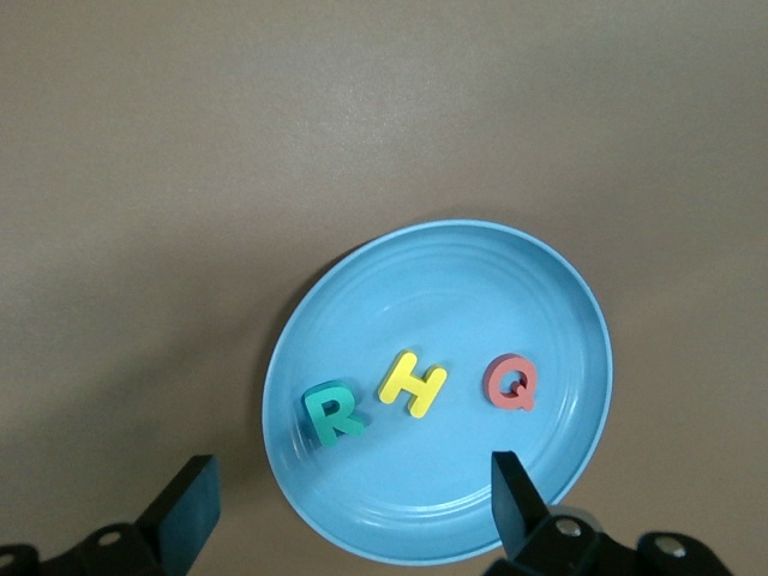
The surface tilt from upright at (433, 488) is 87°.
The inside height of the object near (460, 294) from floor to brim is 2 cm.
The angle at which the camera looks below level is 74°.
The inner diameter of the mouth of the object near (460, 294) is 19 cm.
